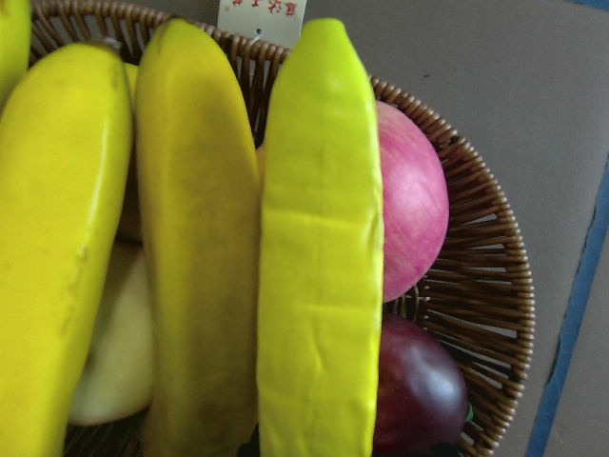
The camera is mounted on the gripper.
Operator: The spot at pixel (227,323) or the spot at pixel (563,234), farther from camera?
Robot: The spot at pixel (563,234) is further away.
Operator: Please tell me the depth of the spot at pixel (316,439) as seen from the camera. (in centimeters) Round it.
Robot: 11 cm.
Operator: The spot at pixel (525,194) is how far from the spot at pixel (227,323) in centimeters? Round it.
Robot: Estimated: 18 cm.
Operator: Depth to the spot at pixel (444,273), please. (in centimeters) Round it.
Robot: Around 22 cm.
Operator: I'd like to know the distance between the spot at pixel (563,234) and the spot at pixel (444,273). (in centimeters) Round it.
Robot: Best guess: 7 cm.
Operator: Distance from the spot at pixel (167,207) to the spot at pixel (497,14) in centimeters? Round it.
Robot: Best guess: 20 cm.
